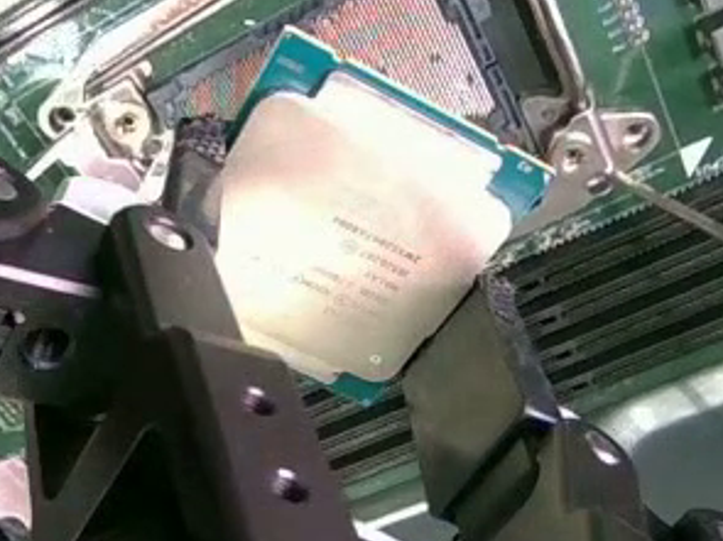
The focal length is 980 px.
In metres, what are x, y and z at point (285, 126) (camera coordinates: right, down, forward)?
(-0.011, -0.021, 0.140)

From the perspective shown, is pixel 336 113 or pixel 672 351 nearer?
pixel 336 113

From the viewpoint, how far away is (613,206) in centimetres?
20.1

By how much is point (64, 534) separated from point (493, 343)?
71 mm

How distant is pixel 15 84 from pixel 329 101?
0.070 meters

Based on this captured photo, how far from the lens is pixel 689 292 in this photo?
209 mm

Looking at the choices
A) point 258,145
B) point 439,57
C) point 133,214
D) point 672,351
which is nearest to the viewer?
point 133,214

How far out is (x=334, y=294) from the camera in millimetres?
156

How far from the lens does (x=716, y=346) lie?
22.1 cm

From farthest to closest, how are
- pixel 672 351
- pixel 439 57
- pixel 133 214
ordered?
pixel 672 351, pixel 439 57, pixel 133 214

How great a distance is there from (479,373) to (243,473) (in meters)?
0.073

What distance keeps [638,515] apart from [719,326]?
0.360 feet

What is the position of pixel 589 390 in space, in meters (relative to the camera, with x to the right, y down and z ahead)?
(0.051, 0.027, 0.223)

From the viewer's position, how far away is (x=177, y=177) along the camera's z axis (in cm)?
13.5

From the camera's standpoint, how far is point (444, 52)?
0.583 ft

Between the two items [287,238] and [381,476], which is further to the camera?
[381,476]

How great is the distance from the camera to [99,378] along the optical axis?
109 millimetres

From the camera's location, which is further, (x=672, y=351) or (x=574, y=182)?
(x=672, y=351)

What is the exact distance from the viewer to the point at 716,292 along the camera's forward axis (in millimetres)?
211

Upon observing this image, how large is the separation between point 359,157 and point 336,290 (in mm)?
23

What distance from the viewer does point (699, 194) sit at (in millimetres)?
199

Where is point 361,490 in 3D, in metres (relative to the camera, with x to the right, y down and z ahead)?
(0.000, 0.054, 0.236)

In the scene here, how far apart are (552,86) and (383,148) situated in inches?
2.15
